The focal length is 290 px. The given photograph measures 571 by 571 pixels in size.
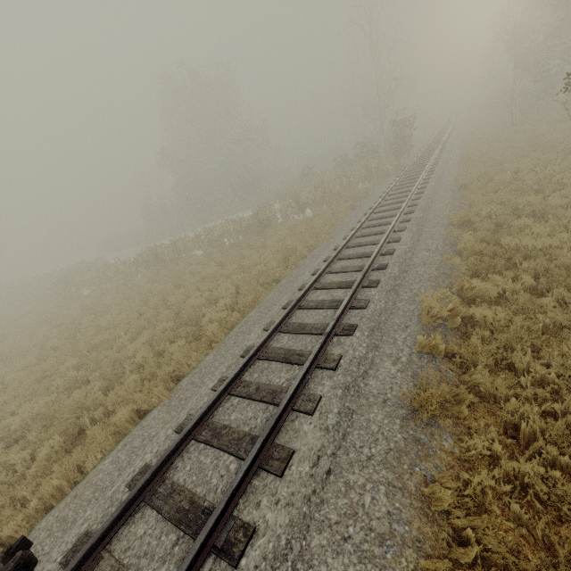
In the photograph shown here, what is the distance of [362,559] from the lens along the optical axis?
306 centimetres

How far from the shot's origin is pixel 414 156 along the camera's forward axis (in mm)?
26203

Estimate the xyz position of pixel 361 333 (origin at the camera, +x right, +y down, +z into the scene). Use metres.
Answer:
(1.66, 1.04, 6.20)

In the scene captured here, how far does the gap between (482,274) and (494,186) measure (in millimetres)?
7420

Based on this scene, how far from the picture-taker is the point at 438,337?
17.1 ft

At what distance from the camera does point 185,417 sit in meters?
5.70

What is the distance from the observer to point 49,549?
171 inches

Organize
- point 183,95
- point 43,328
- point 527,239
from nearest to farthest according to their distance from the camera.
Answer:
point 527,239 → point 43,328 → point 183,95

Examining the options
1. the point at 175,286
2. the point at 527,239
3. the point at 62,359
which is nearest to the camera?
the point at 527,239

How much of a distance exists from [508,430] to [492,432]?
208 mm

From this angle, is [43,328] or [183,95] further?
[183,95]

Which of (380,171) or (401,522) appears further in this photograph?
(380,171)

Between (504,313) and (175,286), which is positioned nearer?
(504,313)

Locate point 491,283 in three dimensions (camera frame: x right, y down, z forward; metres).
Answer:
(4.84, -0.05, 6.72)

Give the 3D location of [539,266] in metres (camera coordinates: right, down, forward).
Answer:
(5.87, -0.44, 6.60)

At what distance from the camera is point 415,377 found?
4930 mm

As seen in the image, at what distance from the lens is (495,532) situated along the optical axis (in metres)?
3.28

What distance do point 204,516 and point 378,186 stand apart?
21250mm

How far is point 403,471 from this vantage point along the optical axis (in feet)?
12.2

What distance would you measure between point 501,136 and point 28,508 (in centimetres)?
3076
